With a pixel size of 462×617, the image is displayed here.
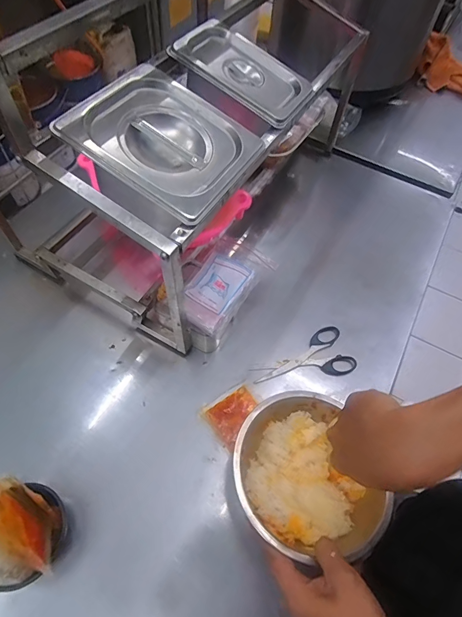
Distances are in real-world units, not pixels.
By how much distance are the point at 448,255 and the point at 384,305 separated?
1363 mm

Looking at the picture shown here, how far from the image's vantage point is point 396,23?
82.3cm

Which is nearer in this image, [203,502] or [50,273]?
[203,502]

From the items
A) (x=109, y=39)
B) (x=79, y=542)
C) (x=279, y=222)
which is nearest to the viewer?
(x=79, y=542)

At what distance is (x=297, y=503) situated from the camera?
42.5 cm

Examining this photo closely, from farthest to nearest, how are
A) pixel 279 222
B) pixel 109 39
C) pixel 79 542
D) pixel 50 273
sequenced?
pixel 109 39 → pixel 279 222 → pixel 50 273 → pixel 79 542

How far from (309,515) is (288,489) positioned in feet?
0.113

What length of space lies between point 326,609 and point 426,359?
52.06 inches

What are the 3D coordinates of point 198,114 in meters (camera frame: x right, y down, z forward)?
(-0.039, -0.230, 0.442)

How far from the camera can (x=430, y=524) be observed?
36.0 centimetres

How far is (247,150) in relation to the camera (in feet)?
1.407

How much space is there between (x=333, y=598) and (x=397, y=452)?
150mm

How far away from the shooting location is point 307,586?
0.327 meters

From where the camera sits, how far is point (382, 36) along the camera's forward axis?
2.774 feet

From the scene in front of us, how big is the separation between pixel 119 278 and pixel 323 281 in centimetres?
34.1

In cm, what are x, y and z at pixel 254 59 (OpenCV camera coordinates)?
(3.2, -34.2, 51.2)

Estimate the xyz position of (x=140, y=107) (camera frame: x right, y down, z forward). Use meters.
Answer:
(-0.103, -0.228, 0.423)

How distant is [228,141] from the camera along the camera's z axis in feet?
1.433

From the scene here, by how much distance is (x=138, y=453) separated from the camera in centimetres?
48.1

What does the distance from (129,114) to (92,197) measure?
12.5 cm

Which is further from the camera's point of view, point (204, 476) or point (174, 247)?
point (204, 476)

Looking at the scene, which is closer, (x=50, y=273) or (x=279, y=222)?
(x=50, y=273)

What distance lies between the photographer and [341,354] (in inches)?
21.80
